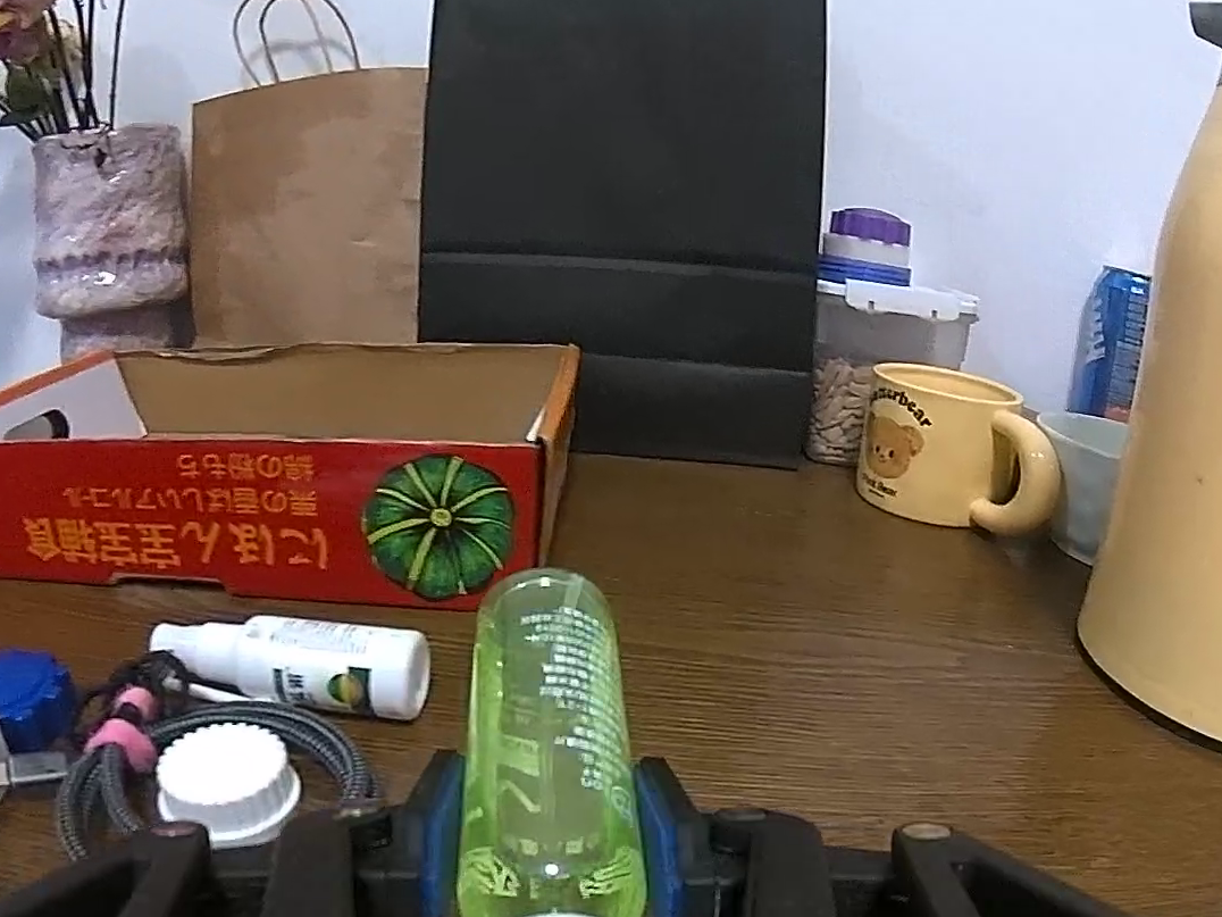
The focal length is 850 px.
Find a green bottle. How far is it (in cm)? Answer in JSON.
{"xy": [551, 848], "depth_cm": 11.1}
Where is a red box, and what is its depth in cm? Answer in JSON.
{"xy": [350, 474], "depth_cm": 31.3}
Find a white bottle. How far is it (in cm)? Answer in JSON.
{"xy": [306, 664], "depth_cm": 25.6}
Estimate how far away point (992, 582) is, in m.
0.379
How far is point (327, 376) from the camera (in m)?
0.528
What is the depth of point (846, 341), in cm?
50.7
